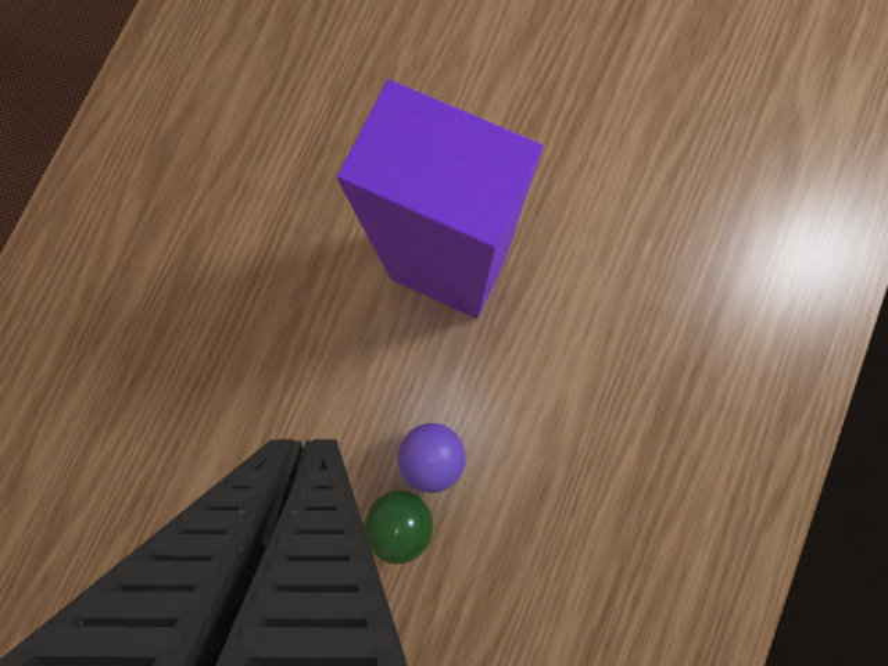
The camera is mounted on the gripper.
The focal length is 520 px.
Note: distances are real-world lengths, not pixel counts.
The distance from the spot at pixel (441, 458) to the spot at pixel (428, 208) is 21.8 cm.
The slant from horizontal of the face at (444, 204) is 0°.
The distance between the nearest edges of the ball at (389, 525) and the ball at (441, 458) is 0.5 cm.
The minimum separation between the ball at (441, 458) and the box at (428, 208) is 9.9 cm.
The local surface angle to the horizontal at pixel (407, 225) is 90°.
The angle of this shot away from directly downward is 8°.
